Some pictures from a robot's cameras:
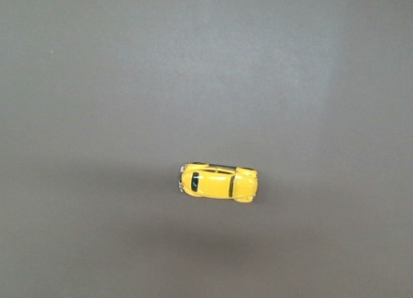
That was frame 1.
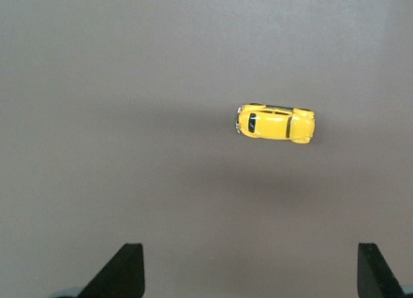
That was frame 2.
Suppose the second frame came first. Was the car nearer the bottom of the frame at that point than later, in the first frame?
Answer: no
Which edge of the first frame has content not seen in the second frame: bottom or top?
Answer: top
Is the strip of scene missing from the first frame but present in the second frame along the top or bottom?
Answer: bottom
